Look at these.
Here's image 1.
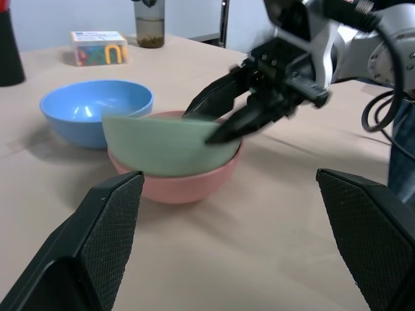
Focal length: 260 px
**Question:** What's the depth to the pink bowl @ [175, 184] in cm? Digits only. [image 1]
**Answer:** 21.9

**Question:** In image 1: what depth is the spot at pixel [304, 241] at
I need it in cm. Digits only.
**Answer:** 24.0

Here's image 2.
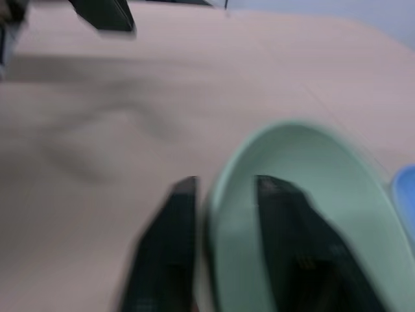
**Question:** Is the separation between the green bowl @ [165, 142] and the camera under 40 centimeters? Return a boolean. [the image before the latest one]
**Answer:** true

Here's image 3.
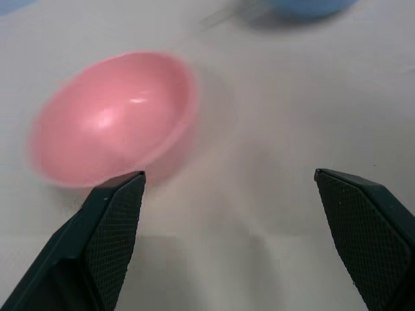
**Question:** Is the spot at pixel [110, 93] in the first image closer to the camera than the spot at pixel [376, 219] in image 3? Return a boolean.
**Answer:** false

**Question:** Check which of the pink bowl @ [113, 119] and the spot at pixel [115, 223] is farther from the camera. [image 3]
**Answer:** pink bowl @ [113, 119]

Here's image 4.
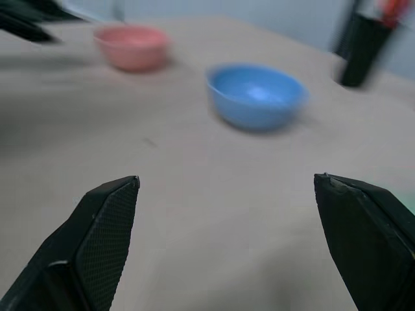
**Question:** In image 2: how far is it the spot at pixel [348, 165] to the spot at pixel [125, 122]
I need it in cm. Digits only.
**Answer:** 21.0

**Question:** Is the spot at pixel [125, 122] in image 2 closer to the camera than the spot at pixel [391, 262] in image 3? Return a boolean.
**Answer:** false

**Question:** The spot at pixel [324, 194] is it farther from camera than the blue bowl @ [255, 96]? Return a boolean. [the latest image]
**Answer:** false

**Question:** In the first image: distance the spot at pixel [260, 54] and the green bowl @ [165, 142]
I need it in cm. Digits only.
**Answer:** 11.1

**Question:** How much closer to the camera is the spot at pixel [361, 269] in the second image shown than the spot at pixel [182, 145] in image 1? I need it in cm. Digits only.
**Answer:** 13.6

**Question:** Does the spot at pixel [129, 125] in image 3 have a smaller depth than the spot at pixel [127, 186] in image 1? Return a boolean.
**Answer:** false

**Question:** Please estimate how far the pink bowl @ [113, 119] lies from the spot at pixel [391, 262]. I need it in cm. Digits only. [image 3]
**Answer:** 24.9

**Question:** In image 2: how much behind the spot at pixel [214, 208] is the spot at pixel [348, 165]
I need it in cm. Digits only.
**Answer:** 8.3

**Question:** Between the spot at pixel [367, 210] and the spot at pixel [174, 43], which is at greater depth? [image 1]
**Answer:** spot at pixel [174, 43]

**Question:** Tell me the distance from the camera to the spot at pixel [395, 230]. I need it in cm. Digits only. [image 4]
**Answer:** 6.1

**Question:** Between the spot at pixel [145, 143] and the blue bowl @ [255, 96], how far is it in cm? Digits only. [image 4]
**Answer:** 18.5

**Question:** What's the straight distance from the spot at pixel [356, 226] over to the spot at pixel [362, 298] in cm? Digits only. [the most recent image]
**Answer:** 1.9

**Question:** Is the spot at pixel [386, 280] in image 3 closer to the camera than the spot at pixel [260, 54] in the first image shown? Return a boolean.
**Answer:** true

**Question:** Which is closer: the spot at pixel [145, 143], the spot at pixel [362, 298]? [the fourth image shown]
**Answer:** spot at pixel [362, 298]

